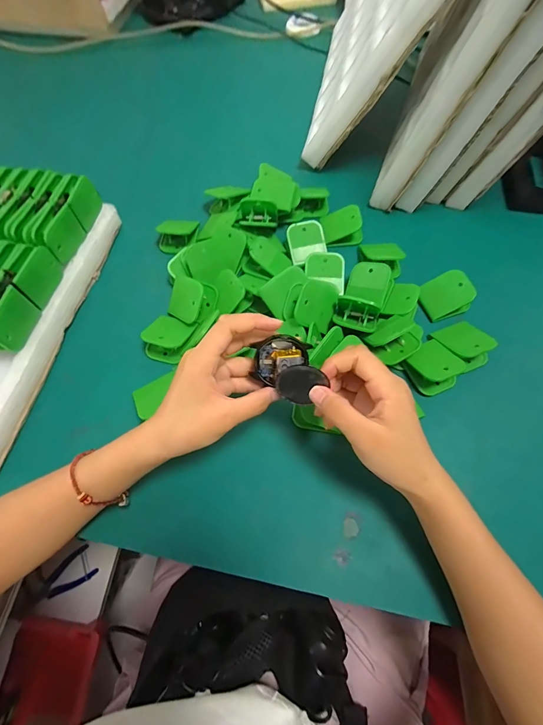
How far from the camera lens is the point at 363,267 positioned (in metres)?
0.397

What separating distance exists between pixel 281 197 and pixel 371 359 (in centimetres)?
28.9

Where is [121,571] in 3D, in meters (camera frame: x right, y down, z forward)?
(-0.361, 0.500, 0.808)

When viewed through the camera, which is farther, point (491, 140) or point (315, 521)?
point (491, 140)

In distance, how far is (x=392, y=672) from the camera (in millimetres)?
398

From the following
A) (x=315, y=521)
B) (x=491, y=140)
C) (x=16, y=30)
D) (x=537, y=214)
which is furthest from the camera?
(x=16, y=30)

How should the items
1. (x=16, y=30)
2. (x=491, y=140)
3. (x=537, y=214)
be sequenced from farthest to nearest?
1. (x=16, y=30)
2. (x=537, y=214)
3. (x=491, y=140)

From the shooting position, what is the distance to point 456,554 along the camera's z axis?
0.261 m

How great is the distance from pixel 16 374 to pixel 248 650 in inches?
14.51

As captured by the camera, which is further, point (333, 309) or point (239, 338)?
point (333, 309)

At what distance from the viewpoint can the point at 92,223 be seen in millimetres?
433

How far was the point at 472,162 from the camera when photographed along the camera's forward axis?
42.2cm

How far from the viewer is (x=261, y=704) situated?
0.304 metres

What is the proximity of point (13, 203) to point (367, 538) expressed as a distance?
0.515m

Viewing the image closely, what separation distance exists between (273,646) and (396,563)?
0.584 feet

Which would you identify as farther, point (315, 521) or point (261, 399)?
point (315, 521)

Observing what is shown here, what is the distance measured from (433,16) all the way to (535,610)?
53.5 cm

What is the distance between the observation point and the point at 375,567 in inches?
11.63

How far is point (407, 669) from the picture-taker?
0.406 metres

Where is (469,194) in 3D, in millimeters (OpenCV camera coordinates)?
(267, -226, 455)

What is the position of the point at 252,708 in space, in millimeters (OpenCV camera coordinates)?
(-17, 308, 300)

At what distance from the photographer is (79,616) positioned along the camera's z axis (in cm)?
58.5

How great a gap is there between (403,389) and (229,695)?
309 mm
